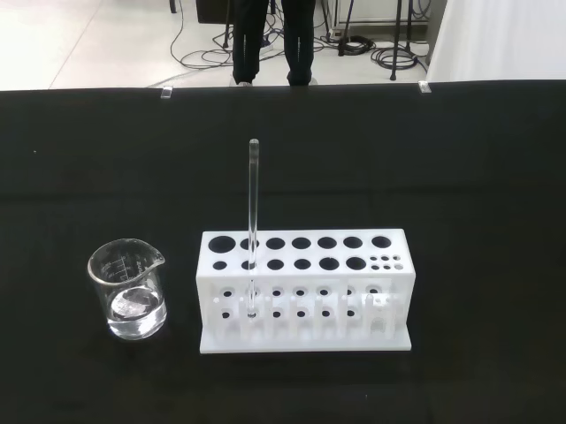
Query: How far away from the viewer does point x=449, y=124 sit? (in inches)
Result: 37.4 in
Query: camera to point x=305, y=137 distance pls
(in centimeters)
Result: 92.2 cm
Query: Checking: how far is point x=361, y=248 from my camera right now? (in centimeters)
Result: 58.9 cm
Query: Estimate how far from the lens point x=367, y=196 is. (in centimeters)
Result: 79.9 cm
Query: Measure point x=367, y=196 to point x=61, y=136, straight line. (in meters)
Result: 0.529 m
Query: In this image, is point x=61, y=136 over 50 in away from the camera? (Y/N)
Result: N
